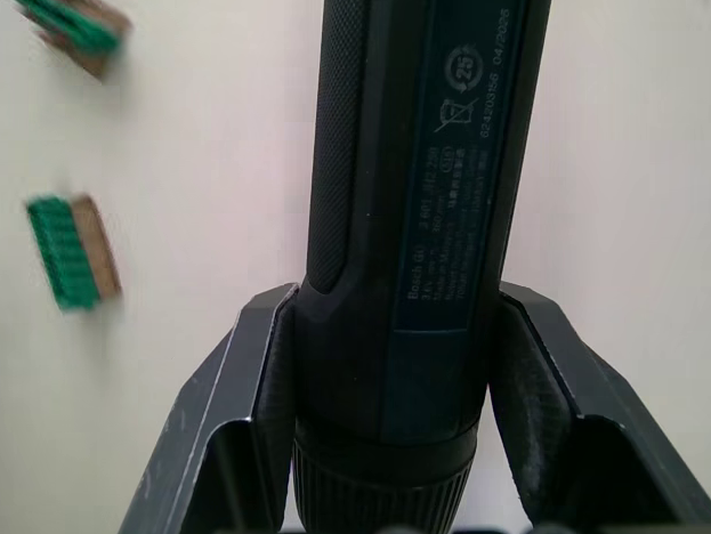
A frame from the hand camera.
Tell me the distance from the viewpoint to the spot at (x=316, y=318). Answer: 7.4 centimeters
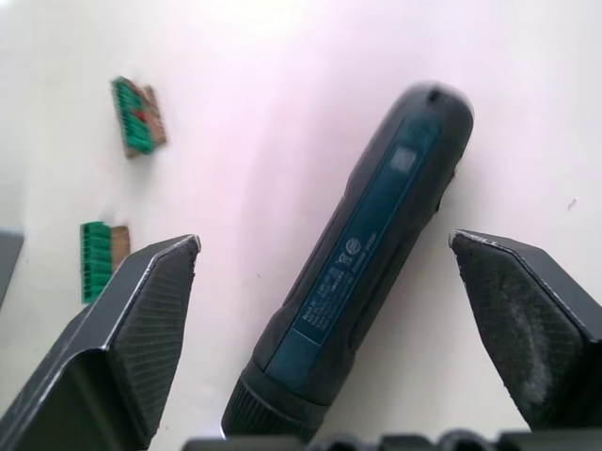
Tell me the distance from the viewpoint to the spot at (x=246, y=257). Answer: 18.9 centimeters
